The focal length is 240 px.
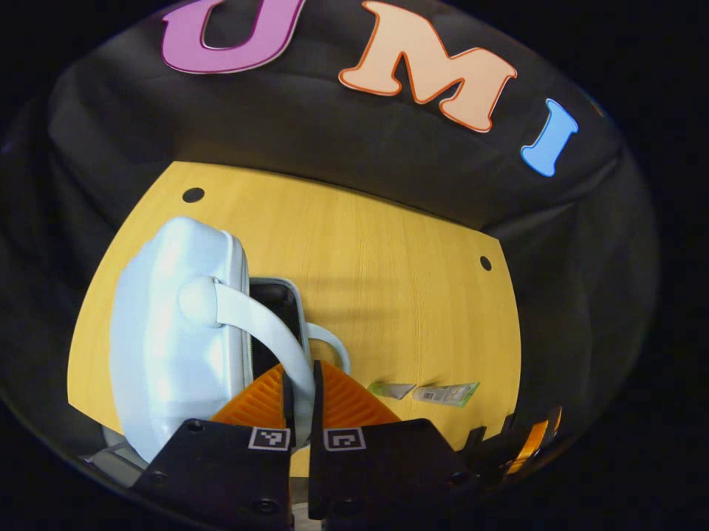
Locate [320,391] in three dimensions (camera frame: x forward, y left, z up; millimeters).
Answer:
(93, 13, -65)

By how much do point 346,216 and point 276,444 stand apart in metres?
0.367

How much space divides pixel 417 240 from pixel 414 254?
0.114 ft

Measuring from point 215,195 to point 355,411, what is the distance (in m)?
0.381

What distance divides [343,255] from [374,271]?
0.053m

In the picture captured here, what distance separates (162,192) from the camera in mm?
283

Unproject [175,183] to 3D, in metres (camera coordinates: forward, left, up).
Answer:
(0.301, 0.302, 0.170)

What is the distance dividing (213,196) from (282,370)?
33.7 centimetres

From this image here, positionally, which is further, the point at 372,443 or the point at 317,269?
the point at 317,269

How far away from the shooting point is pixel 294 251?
0.319 m

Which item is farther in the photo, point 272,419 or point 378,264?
point 378,264

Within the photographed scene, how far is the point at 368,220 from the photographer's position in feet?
1.296

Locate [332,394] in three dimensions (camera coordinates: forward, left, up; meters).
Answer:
(0.091, 0.007, -0.066)

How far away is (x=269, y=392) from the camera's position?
8.6 cm

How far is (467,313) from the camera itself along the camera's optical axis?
39.1 cm

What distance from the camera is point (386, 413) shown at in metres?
0.080

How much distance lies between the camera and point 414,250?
406 millimetres

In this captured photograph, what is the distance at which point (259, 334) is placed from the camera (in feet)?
0.318

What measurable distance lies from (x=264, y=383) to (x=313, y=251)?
0.253m

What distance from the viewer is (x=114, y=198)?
1.145ft

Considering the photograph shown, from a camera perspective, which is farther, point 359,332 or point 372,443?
point 359,332
